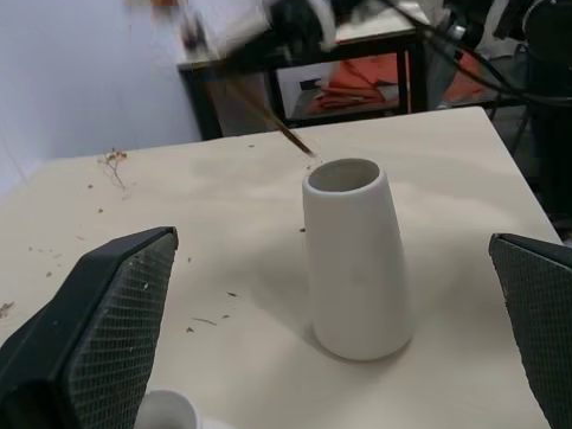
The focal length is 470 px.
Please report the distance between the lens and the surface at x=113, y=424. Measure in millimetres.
71 mm.
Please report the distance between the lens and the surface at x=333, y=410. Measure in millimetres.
309 mm.
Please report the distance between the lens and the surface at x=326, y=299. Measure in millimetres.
325 mm.
